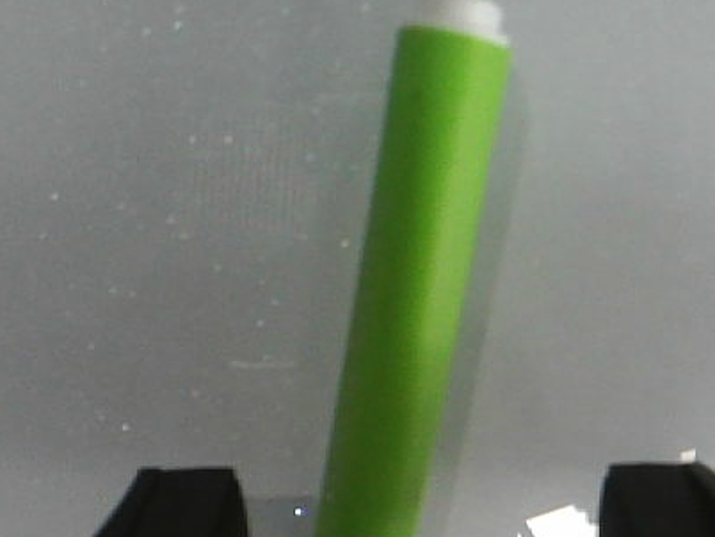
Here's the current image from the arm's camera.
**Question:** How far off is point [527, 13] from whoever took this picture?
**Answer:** approximately 13.1 centimeters

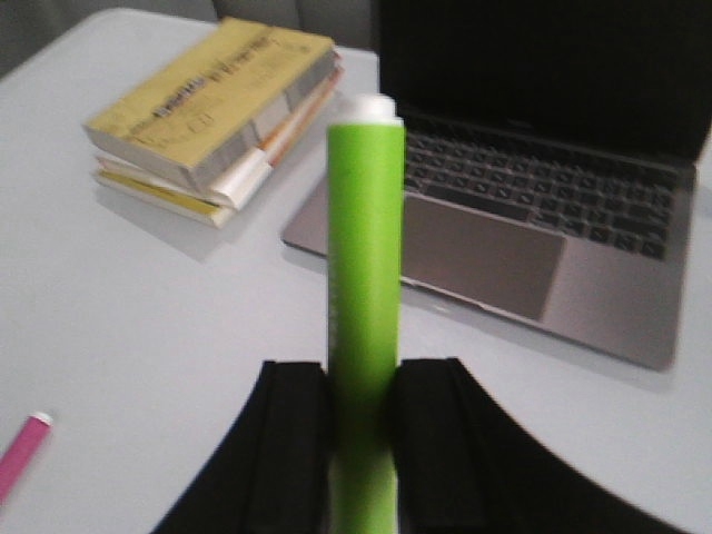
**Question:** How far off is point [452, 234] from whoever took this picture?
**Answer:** approximately 44.9 centimeters

